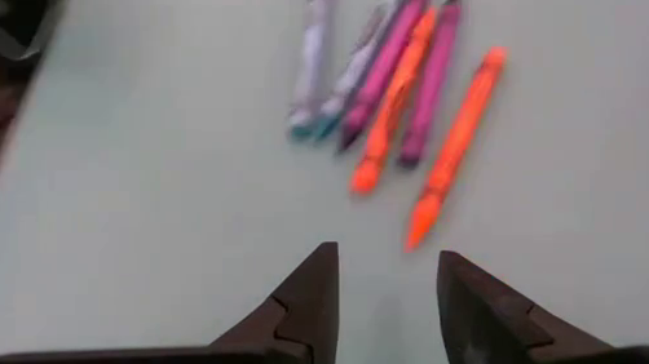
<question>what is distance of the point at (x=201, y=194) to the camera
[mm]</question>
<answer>Around 170 millimeters.</answer>
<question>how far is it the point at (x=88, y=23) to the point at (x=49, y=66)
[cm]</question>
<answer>Roughly 2.8 centimeters.</answer>
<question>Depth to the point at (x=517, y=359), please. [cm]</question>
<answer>About 6.2 centimeters from the camera.</answer>
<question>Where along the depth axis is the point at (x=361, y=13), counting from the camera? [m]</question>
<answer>About 0.195 meters.</answer>
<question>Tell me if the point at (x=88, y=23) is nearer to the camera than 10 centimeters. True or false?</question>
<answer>False.</answer>
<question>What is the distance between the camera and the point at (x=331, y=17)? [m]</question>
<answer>Depth: 0.195 meters.</answer>
